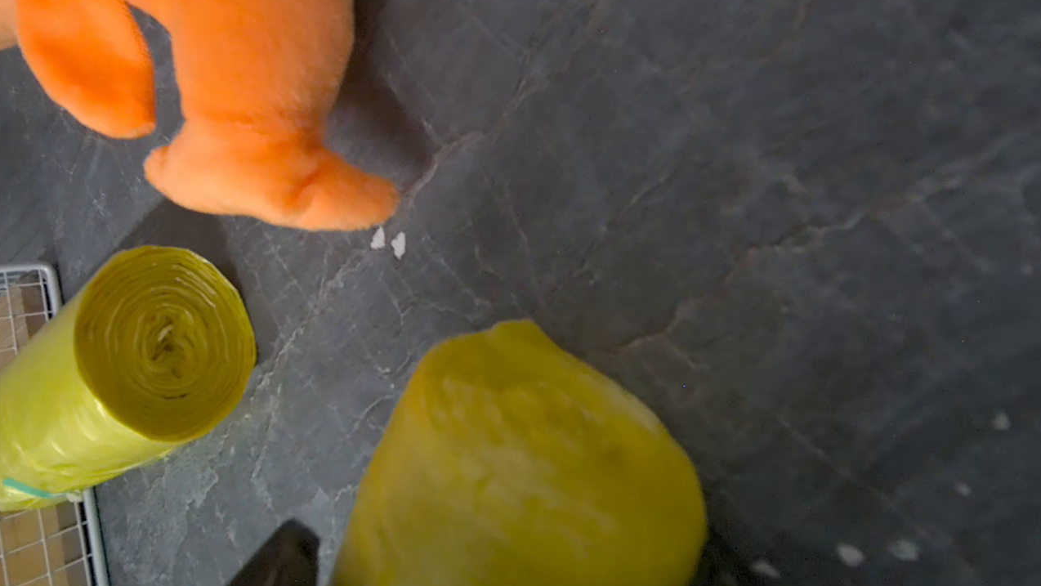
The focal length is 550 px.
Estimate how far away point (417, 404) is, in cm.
8.6
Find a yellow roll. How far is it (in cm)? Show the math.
Position in the image: (130, 376)
Edges: (43, 329), (170, 451)
Span in the image = √((170 − 43)² + (451 − 329)²) = 176 px
Actual span ≈ 4.8 cm
Depth = focal length × actual span ÷ span in the image = 550 × 4.8 ÷ 176 = 15.0 cm
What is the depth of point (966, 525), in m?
0.077
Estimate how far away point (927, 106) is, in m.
0.078
